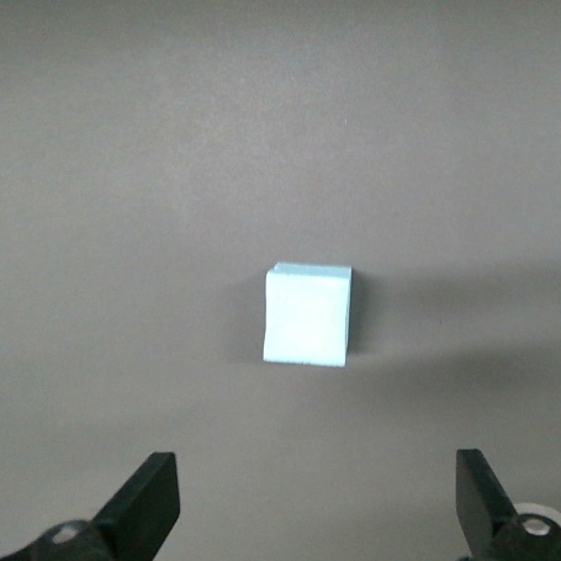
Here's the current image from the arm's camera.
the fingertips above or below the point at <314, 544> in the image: Above
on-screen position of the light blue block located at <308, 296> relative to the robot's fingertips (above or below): Above
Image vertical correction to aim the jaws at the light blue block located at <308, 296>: Up
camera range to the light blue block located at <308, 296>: 0.325 m
